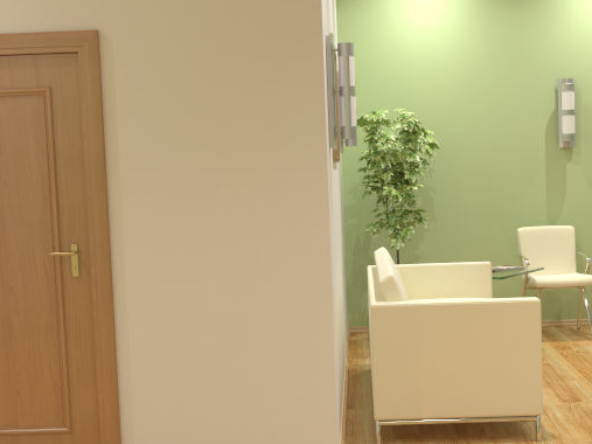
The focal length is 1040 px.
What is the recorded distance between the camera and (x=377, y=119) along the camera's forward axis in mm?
7999

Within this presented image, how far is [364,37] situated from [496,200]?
179 cm

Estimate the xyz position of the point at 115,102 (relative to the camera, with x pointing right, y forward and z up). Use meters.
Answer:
(-0.84, 4.87, 0.55)

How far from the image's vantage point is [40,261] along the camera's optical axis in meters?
4.95

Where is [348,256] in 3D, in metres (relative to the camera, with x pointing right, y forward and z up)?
(0.46, 8.96, -0.30)

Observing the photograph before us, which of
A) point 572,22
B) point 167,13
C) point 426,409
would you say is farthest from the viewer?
point 572,22

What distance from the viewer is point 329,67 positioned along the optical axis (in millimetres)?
5229

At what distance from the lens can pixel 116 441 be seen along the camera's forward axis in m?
4.94

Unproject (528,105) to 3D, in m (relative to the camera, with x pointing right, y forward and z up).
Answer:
(1.98, 8.79, 0.99)

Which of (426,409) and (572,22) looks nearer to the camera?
(426,409)

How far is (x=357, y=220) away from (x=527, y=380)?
383 centimetres

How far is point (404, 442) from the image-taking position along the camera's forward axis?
5387 millimetres

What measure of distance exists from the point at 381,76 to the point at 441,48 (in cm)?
57

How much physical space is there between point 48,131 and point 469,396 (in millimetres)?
2465

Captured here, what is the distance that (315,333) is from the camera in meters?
4.88

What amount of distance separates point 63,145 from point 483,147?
477 cm

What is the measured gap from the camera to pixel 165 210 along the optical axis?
16.0 feet

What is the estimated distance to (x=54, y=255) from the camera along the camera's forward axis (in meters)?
4.94

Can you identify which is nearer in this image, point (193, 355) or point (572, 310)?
point (193, 355)

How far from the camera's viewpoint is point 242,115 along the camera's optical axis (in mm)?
4839

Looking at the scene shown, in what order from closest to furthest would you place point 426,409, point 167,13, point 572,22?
point 167,13 → point 426,409 → point 572,22

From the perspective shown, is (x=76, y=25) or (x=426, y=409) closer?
(x=76, y=25)

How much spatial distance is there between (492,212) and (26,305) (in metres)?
4.92
